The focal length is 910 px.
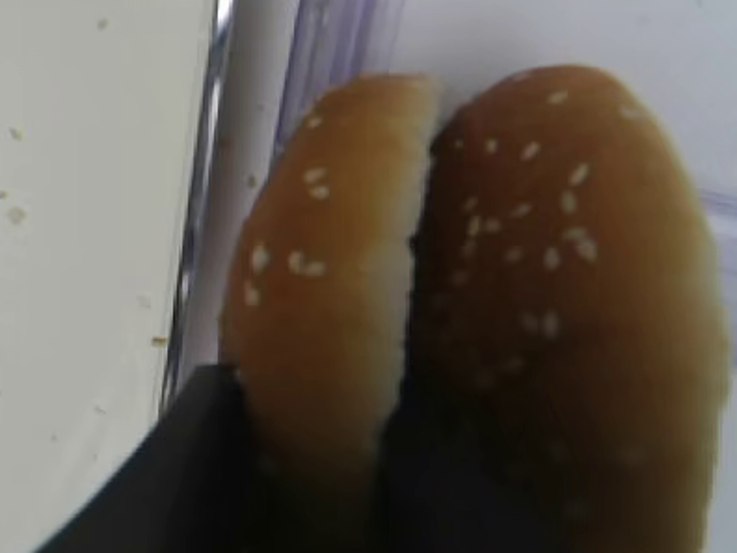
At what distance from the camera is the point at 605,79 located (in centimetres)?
12.6

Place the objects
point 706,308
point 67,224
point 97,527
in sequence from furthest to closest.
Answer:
point 67,224, point 706,308, point 97,527

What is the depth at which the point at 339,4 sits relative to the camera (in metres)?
0.168

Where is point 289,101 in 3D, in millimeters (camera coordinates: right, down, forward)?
(-16, -35, 178)

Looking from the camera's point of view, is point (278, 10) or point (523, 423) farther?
point (278, 10)

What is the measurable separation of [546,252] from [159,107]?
100 mm

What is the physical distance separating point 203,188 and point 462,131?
75 mm

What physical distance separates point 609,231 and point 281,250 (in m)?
0.037

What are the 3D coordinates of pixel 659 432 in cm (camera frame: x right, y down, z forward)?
(3.2, 1.7, 10.5)

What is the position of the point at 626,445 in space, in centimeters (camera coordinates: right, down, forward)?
(2.8, 1.9, 10.6)

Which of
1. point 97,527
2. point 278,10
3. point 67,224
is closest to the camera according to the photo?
point 97,527

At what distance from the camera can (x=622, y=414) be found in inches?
4.16

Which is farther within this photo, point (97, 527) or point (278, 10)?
point (278, 10)

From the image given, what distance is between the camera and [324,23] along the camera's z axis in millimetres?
170

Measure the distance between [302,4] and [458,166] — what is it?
61 mm

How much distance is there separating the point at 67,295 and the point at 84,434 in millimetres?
38

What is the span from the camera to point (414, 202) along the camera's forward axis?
10.5 centimetres

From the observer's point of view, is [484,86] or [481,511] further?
[484,86]

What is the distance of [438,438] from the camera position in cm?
9.9

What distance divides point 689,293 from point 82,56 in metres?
0.127

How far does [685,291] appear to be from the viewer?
0.104 m

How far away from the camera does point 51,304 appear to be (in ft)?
0.674

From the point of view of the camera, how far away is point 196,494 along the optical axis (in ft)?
0.290
